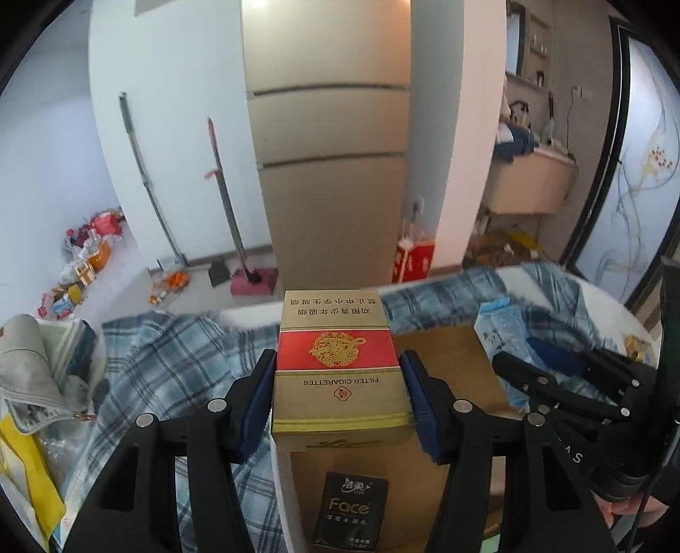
range to the surface at (526, 286) = 33.2 centimetres
farther from viewpoint the surface at (133, 214) vs the surface at (301, 74) = the surface at (133, 214)
distance from the surface at (526, 286) to the surface at (213, 417) = 42.4 centimetres
distance from the surface at (133, 214) to the surface at (281, 466) = 164.4 centimetres
the surface at (356, 388) depth estimate = 10.2 centimetres
the surface at (281, 466) depth = 14.8 centimetres
nearer item, the surface at (213, 417) vs the surface at (364, 254) = the surface at (213, 417)
